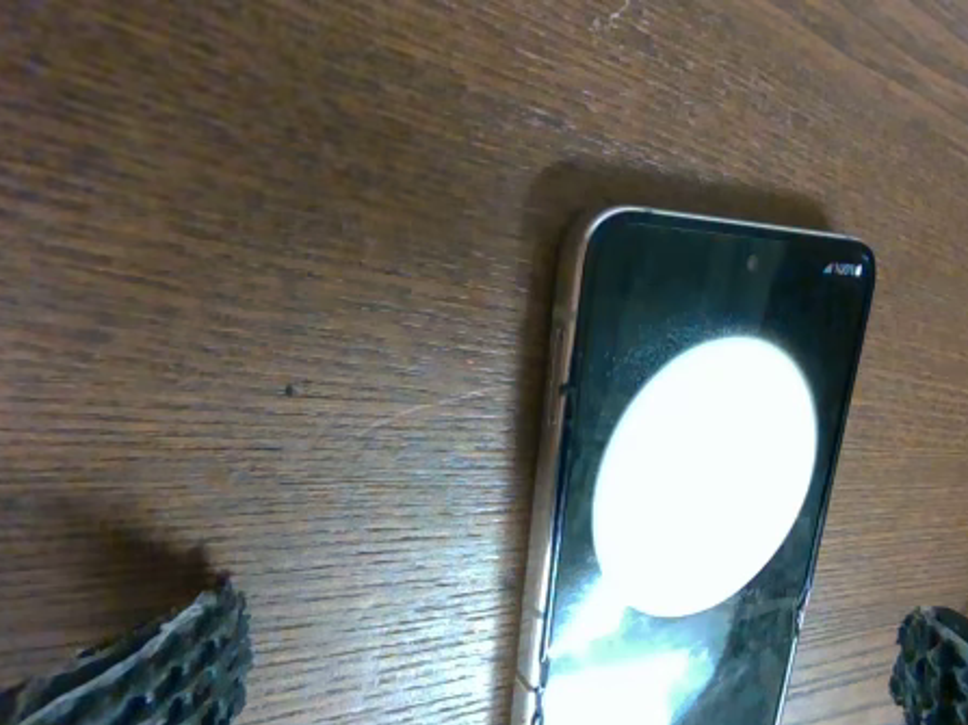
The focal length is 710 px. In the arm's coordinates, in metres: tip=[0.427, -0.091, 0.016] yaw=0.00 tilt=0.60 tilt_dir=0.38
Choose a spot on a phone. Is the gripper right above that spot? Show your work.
Phone: pixel (711, 306)
Spot straight below the gripper: (485, 551)
Gap right in the image ≈ 0.039 m
Gap up in the image ≈ 0.041 m
Image right, in the arm's axes = (cos(yaw), sin(yaw)) = (cos(0.00), sin(0.00)) = (1.000, 0.000)
Image up, in the arm's axes = (-sin(yaw), cos(yaw)) = (0.000, 1.000)
Move = gap right · image right + gap up · image up = 0.039 · (1.000, 0.000) + 0.041 · (0.000, 1.000) = (0.039, 0.041) m
Target = tip + move = (0.427, -0.091) + (0.039, 0.041) = (0.466, -0.050) m
Distance to move = √(0.039² + 0.041²) = 0.057 m
Lined up (within 0.02 m)? 0.057 ≥ 0.02, so no
